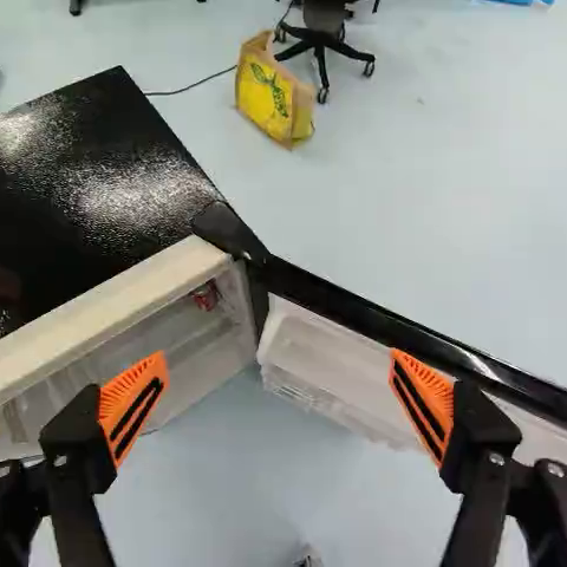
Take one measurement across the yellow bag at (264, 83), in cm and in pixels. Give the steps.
Actual size ≈ 50.1 cm
Edge pixels: (241, 51), (305, 139)
Apparent size = sqrt((305 - 241)^2 + (139 - 51)^2) = 109 px
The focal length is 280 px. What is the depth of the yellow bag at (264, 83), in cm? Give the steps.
Depth = focal length * actual size / apparent size = 280 * 50.1 / 109 = 128.7 cm
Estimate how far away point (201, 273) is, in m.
0.311
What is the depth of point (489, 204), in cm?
137.7
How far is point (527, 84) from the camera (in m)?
1.732
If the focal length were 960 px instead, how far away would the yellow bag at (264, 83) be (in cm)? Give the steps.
Depth = focal length * actual size / apparent size = 960 * 50.1 / 109 = 441.2 cm
